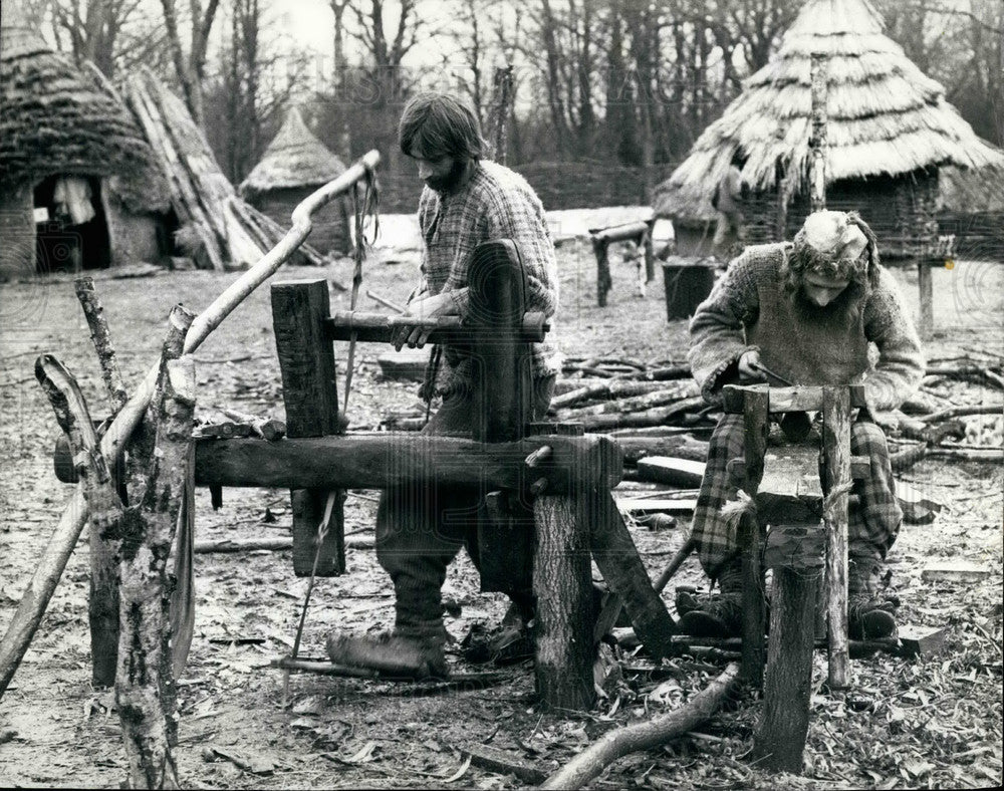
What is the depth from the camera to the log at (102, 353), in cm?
343.8
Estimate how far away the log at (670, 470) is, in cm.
634.4
